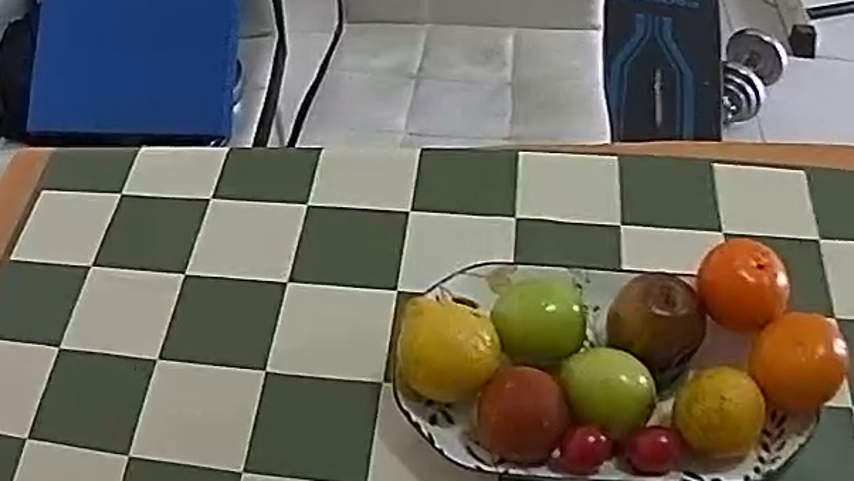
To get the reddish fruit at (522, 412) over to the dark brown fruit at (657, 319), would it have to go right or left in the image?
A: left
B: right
B
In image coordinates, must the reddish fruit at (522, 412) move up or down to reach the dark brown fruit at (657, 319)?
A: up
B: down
A
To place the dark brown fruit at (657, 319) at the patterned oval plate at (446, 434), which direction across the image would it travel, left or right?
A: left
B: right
A
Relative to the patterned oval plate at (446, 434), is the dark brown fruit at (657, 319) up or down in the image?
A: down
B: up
B
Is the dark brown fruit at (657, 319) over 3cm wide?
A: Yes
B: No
A
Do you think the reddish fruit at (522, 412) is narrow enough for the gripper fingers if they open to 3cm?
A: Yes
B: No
B
